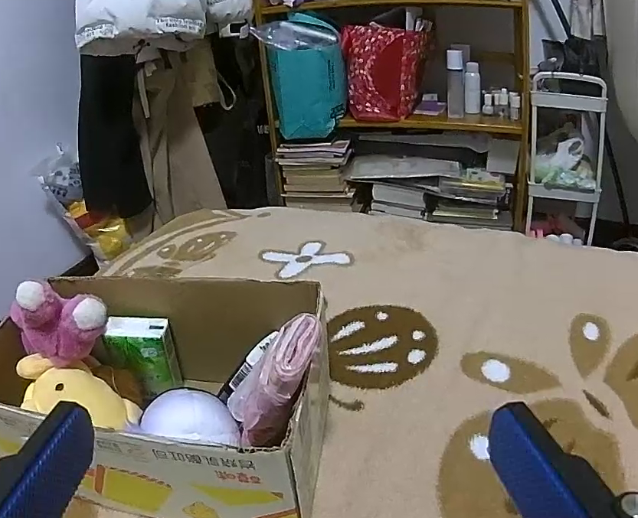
Identify the one closer to the camera: the pink wrapped pack seen at (279, 374) or the pink plush seen at (60, 328). Reply in plain English.
Answer: The closer one is the pink wrapped pack.
Depth estimate for the wooden shelf seen at (472, 125), please. Reply in plain English.
Answer: It's roughly 43.9 in from the lens.
Can you tell how much farther the camera is from the green carton seen at (139, 351) than from the cardboard box seen at (210, 474)? Reply in plain English.
Answer: The gap is 4.4 in.
From the camera's viewpoint, is the point at (132, 181) closer in than the white ball seen at (189, 415)?
Answer: No.
What's the depth to the point at (446, 472)? Reply in plain English.
Answer: Its depth is about 11.9 in.
